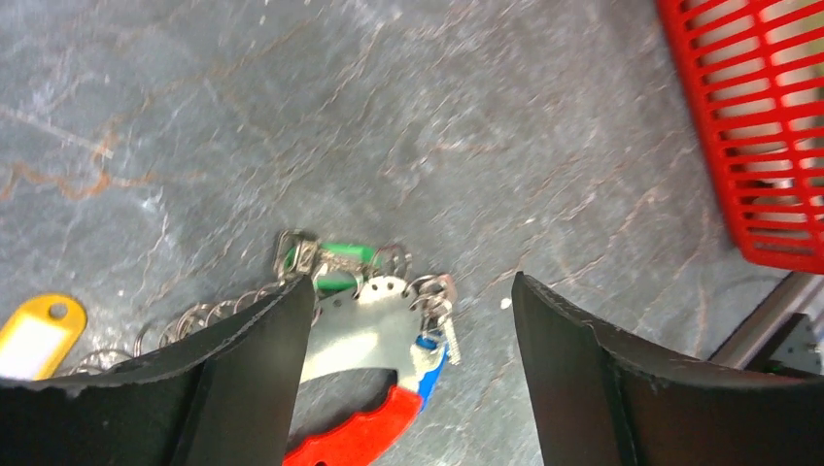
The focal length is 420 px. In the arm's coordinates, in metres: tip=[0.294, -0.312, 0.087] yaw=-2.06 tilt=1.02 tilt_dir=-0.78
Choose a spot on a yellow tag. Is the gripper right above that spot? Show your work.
Yellow tag: at (44, 327)
Where the gripper would land: (355, 280)
Offset right in the picture ≈ -0.123 m
Offset up in the picture ≈ -0.017 m
Picture right, in the arm's axes = (cos(yaw), sin(yaw)) = (cos(-2.06), sin(-2.06)) = (-0.470, -0.883)
Picture up, in the arm's axes = (-sin(yaw), cos(yaw)) = (0.883, -0.470)
Move = offset right × picture right + offset up × picture up = -0.123 × (-0.470, -0.883) + (-0.017) × (0.883, -0.470) = (0.043, 0.117) m
New position = tip + move = (0.294, -0.312) + (0.043, 0.117) = (0.337, -0.195) m
Length of the move = √(0.043² + 0.117²) = 0.125 m
Lined up (within 0.02 m)? 0.125 ≥ 0.02, so no
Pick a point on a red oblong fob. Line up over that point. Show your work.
Red oblong fob: at (356, 442)
Where the gripper would land: (355, 280)
Offset right in the picture ≈ 0.001 m
Offset up in the picture ≈ -0.079 m
Picture right, in the arm's axes = (cos(yaw), sin(yaw)) = (cos(-2.06), sin(-2.06)) = (-0.470, -0.883)
Picture up, in the arm's axes = (-sin(yaw), cos(yaw)) = (0.883, -0.470)
Move = offset right × picture right + offset up × picture up = 0.001 × (-0.470, -0.883) + (-0.079) × (0.883, -0.470) = (-0.070, 0.036) m
New position = tip + move = (0.294, -0.312) + (-0.070, 0.036) = (0.224, -0.276) m
Length of the move = √((-0.070)² + 0.036²) = 0.079 m
Lined up to begin with (within 0.02 m)? 0.079 ≥ 0.02, so no
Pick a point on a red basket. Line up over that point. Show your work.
Red basket: at (745, 43)
Where the gripper would land: (355, 280)
Offset right in the picture ≈ 0.260 m
Offset up in the picture ≈ 0.161 m
Picture right, in the arm's axes = (cos(yaw), sin(yaw)) = (cos(-2.06), sin(-2.06)) = (-0.470, -0.883)
Picture up, in the arm's axes = (-sin(yaw), cos(yaw)) = (0.883, -0.470)
Move = offset right × picture right + offset up × picture up = 0.260 × (-0.470, -0.883) + 0.161 × (0.883, -0.470) = (0.020, -0.305) m
New position = tip + move = (0.294, -0.312) + (0.020, -0.305) = (0.314, -0.617) m
Length of the move = √(0.020² + (-0.305)²) = 0.306 m
Lined up to begin with (within 0.02 m)? 0.306 ≥ 0.02, so no
